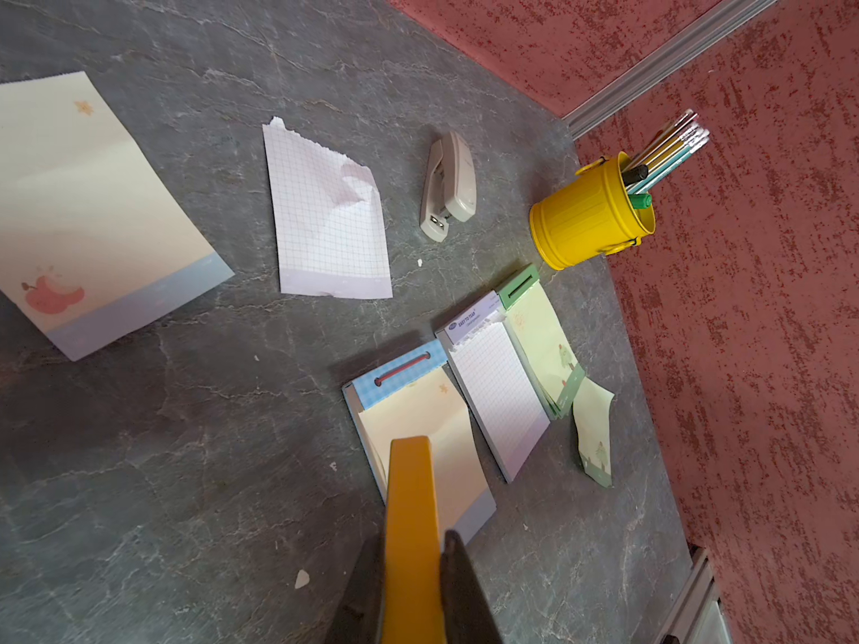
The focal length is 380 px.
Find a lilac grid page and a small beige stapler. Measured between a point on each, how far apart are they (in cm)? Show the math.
Lilac grid page: at (327, 201), depth ≈ 28.5 cm
Small beige stapler: at (451, 173), depth ≈ 34.7 cm
Gap across the image ≈ 10.9 cm
Depth gap = 34.7 - 28.5 = 6.2 cm
Distance = √(gap across the image² + depth gap²) = √(10.9² + 6.2²) = 12.5 cm
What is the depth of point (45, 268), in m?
0.176
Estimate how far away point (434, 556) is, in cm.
8.4
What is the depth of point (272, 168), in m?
0.267
